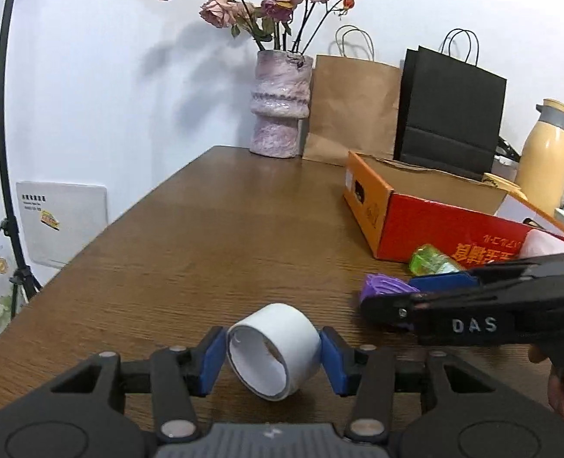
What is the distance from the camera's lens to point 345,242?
348 millimetres

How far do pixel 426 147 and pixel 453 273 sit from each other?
55.7cm

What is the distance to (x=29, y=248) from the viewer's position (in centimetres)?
96.7

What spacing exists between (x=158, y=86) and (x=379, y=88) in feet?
1.827

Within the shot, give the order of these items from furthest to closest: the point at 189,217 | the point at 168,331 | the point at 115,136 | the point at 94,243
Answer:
the point at 115,136 > the point at 189,217 > the point at 94,243 > the point at 168,331

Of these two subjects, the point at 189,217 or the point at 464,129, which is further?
the point at 464,129

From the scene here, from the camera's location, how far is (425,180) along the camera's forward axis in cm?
50.5

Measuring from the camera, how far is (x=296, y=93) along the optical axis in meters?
0.651

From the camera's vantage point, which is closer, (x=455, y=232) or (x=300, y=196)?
(x=455, y=232)

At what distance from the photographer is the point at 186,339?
0.607 feet

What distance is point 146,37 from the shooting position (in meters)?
0.702

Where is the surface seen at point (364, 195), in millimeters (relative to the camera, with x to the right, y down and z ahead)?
(98, -40, 376)

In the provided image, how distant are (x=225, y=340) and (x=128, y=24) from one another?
915 millimetres

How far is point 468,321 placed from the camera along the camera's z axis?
0.125 metres

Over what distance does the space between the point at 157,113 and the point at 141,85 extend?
0.097 m

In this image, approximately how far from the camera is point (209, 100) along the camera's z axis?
773 millimetres

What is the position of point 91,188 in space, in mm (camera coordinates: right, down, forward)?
(-584, -137, 870)

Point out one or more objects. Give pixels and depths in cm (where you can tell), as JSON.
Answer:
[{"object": "cap", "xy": [384, 288]}, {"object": "wooden table", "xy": [211, 235], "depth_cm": 32.0}, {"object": "white tape roll", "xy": [274, 352]}]
